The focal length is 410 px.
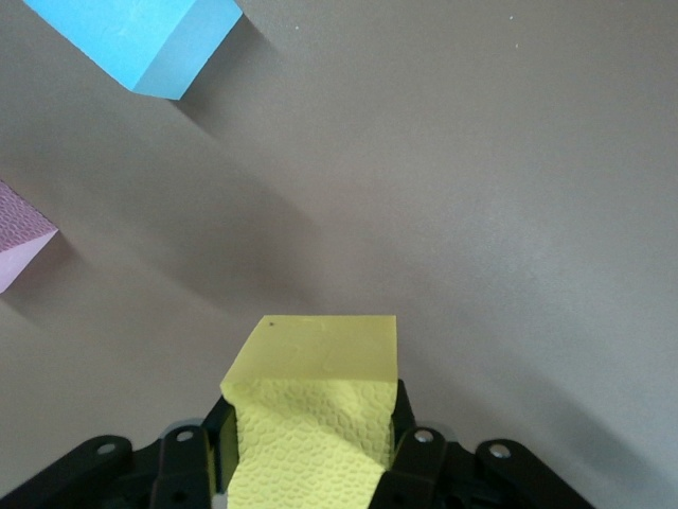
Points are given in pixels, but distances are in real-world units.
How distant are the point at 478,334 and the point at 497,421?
7.9cm

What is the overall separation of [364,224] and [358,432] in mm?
151

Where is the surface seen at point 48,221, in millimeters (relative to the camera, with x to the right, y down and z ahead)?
(-184, -24, 254)

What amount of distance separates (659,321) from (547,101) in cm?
18.1

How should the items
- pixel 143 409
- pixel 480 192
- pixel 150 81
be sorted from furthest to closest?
pixel 143 409, pixel 480 192, pixel 150 81

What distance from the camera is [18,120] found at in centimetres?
23.6

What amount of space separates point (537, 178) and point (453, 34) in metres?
0.100

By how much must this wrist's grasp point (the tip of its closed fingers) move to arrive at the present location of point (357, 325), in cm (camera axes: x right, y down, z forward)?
(1.6, -3.6, 0.2)

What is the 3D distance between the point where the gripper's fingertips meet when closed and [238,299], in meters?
0.131

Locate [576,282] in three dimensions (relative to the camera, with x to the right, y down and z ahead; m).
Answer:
(0.161, 0.016, 0.280)

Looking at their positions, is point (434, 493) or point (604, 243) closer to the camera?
point (434, 493)

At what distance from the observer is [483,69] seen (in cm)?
23.5

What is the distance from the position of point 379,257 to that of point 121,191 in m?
0.166

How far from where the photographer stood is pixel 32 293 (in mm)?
269

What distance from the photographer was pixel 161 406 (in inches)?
11.85

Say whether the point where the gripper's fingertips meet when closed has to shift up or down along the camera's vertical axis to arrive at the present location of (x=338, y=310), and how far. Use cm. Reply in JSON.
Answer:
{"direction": "up", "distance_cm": 2.7}

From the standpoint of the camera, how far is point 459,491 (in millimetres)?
104

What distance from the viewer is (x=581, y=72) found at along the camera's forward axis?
237 millimetres

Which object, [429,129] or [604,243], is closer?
[429,129]

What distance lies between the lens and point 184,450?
10.8cm

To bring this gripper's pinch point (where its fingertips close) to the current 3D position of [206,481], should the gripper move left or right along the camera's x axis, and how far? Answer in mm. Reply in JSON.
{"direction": "left", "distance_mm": 20}

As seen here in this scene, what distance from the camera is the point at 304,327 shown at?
16.4 centimetres

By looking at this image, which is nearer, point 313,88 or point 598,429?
point 313,88

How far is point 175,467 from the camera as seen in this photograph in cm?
9.8

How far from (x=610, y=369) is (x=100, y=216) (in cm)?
37.1

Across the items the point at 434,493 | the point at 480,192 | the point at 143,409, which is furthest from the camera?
the point at 143,409

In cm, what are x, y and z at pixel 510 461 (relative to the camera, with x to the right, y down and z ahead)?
(4.2, 5.1, 10.2)
